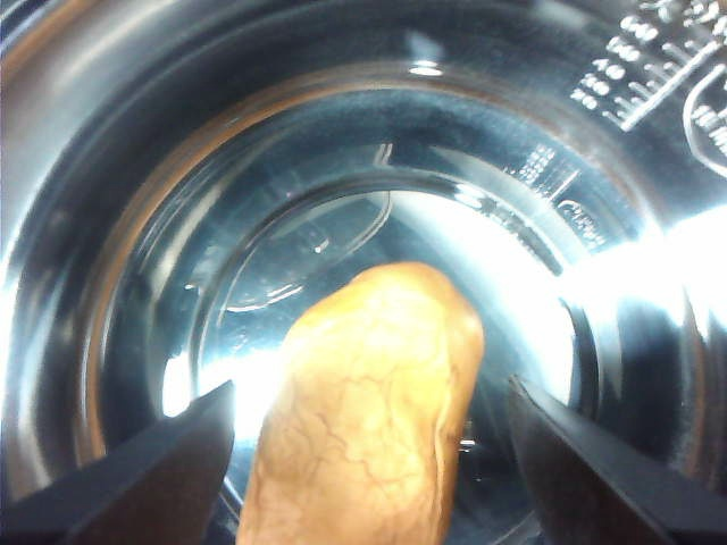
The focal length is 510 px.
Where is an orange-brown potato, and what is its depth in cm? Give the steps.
Position in the image: (354, 468)
Endpoints: (279, 394), (462, 430)
Apparent size = √((462 - 279)² + (430 - 394)²) = 187 px
Real size ≈ 4.1 cm
Distance from the camera = focal length × real size / apparent size = 510 × 4.1 / 187 = 11.2 cm
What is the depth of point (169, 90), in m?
0.142
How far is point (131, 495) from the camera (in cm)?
7.7
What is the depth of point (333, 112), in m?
0.165
